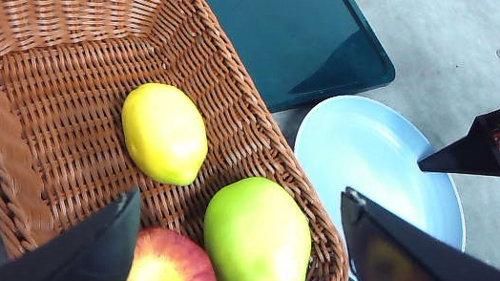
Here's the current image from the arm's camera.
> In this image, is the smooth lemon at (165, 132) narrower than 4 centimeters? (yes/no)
No.
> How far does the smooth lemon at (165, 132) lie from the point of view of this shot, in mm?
~290 millimeters.
